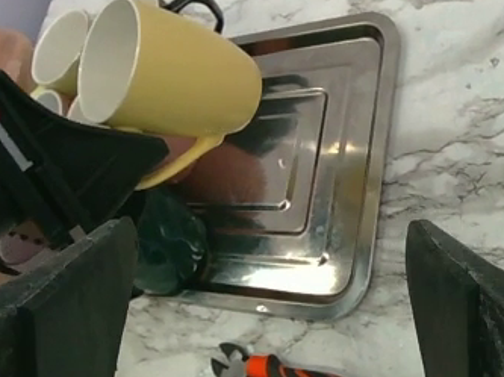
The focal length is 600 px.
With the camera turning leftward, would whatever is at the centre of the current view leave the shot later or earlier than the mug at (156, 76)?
Earlier.
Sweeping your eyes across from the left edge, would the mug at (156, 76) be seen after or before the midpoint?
Before.
